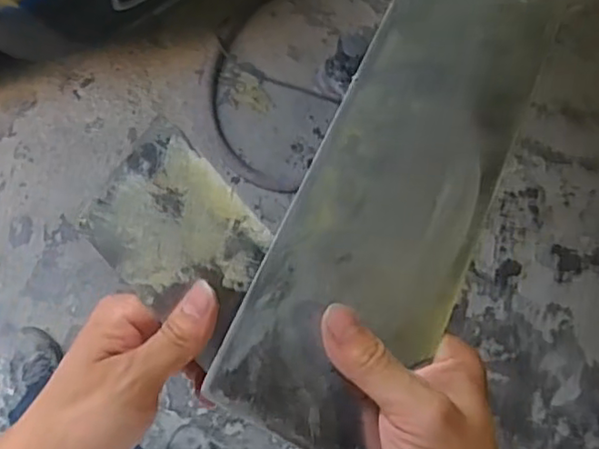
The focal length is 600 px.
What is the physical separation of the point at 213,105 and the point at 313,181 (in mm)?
1279

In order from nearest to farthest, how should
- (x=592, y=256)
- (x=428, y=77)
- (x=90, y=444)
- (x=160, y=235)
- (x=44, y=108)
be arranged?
(x=90, y=444) < (x=160, y=235) < (x=428, y=77) < (x=44, y=108) < (x=592, y=256)

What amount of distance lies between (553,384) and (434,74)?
135.6cm

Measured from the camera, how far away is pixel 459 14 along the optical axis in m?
0.373

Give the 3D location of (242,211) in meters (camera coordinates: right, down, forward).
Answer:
(-0.032, -0.008, 0.321)

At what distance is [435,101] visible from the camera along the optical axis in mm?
357

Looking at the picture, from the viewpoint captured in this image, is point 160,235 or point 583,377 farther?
point 583,377

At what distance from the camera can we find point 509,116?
1.203ft

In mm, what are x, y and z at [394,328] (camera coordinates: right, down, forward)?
(46, 52, 327)

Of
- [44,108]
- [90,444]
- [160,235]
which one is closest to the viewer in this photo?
[90,444]

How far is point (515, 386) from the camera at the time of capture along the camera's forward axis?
1.522m

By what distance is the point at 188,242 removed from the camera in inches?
12.49

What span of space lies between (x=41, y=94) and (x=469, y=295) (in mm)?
1180

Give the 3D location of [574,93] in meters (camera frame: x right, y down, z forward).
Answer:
(0.724, -0.363, 1.717)

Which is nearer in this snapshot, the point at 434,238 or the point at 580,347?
the point at 434,238

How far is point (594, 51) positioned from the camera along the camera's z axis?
1.757 metres

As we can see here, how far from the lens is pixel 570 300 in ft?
5.285

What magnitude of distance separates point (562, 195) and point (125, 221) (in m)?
1.562

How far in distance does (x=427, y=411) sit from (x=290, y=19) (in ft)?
4.886

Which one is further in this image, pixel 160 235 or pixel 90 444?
pixel 160 235

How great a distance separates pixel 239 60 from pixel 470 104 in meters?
1.368

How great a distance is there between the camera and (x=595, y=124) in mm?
1705

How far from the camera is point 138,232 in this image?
311 millimetres
